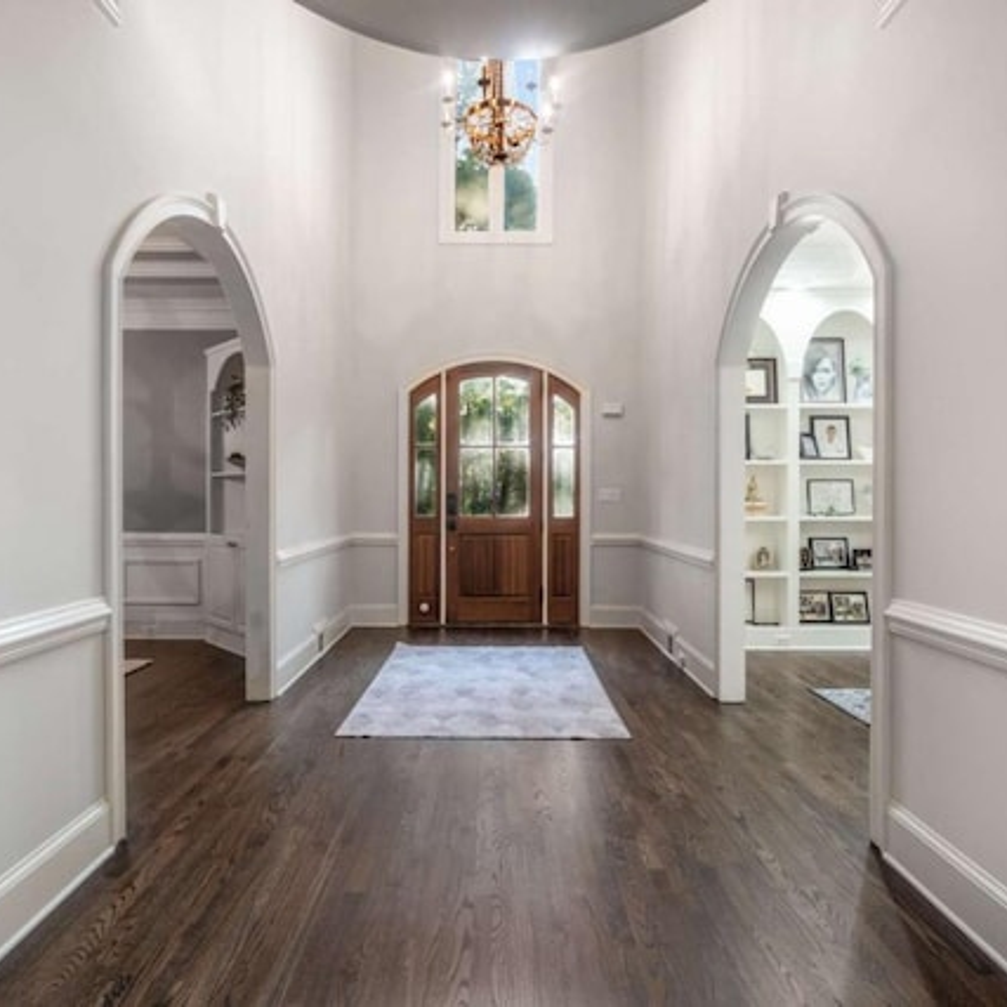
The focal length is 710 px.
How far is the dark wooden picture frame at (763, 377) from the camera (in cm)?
555.5
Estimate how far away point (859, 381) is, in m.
5.641
